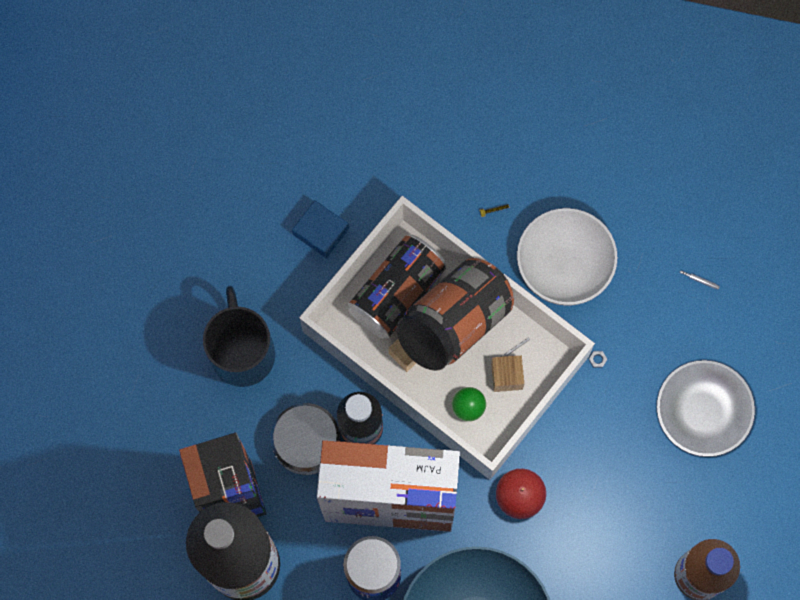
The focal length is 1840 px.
depth from camera for the jar at <455, 314>
In m, please.
Answer:
2.2
What depth does the camera see the can at <397, 285> at? In m, please.
Answer:
2.3
How far off is the bowl at <567, 256> from whoever took this picture? In m, please.
Answer:
2.3
Depth estimate for the surface at <677, 570>, please. In m, please.
Answer:
2.2
So is the surface at <18, 218> further from the camera than 0.99 m, would you say? Answer yes or no.
Answer:
Yes
Can you tell how far the surface at <510, 369> is from the camera? In m, please.
Answer:
2.3
I'd like the distance from the camera to the surface at <217, 356>. In m, please.
Answer:
2.3
distance camera the surface at <388, 339>
In m, please.
Answer:
2.3
